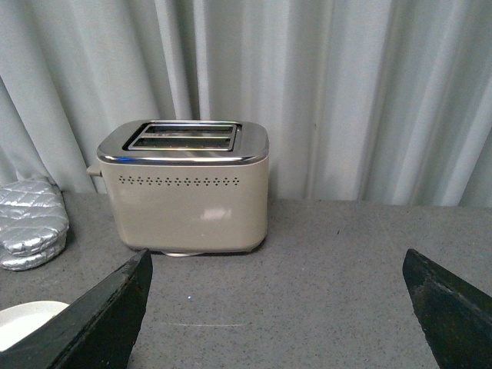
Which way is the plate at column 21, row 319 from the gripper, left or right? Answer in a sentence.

That's left.

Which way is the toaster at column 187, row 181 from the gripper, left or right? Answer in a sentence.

That's left.

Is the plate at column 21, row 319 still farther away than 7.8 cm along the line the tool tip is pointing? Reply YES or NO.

YES

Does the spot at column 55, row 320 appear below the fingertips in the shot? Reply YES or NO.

YES.

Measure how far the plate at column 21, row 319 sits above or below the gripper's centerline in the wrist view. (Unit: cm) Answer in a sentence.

Move 27.4 cm down.

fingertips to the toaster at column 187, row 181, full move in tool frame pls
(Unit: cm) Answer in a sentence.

Go 9.1 cm left, 13.3 cm down and 29.5 cm forward.

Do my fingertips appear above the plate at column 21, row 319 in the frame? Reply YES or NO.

YES.

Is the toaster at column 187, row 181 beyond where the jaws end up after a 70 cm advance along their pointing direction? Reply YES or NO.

NO

